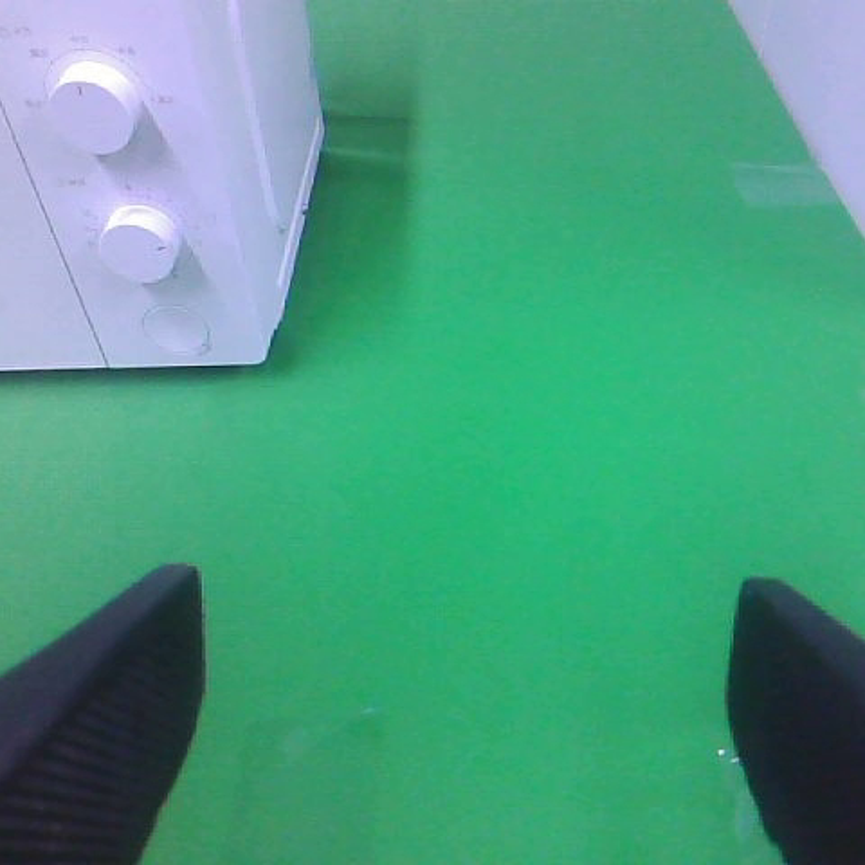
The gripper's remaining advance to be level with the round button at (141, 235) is 34.4 cm.
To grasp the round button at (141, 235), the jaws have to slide left.
